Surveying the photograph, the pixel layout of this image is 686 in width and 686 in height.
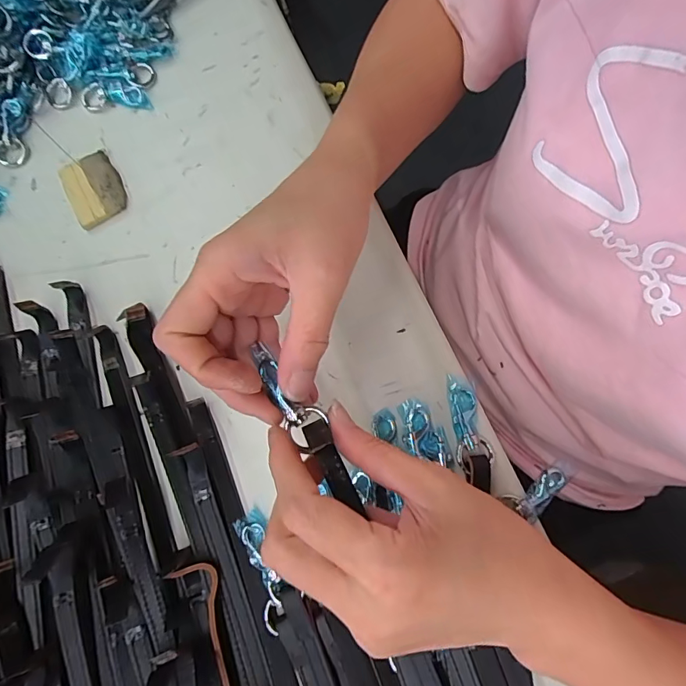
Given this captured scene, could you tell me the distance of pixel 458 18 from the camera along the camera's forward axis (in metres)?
0.28

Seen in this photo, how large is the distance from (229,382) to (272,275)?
5.2cm

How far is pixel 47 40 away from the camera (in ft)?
1.12

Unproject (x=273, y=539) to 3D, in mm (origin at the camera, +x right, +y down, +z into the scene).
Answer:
(-29, 81, 178)

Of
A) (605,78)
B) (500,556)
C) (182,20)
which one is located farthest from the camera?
(182,20)

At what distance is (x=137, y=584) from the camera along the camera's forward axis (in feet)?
0.80

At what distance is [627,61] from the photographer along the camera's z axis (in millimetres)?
185

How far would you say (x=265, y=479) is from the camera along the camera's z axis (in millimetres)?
276

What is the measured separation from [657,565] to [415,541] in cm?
82.4

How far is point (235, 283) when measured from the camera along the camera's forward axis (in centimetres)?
19.1

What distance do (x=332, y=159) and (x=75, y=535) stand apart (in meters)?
0.26

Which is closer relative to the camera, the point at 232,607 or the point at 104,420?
the point at 232,607

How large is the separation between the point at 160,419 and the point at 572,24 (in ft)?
1.00

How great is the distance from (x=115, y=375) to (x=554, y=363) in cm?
29.5

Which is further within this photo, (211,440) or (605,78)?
(211,440)

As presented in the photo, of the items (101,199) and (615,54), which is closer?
(615,54)

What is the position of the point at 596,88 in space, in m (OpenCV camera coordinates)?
(0.116, -0.116, 0.198)

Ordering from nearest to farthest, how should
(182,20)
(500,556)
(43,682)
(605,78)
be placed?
(500,556)
(605,78)
(43,682)
(182,20)

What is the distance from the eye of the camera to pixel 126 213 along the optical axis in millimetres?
322

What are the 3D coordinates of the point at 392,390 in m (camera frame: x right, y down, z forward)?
(0.031, 0.031, 0.277)

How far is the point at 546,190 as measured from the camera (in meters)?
0.23

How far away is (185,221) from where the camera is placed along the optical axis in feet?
1.03

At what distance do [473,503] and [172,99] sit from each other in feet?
1.17
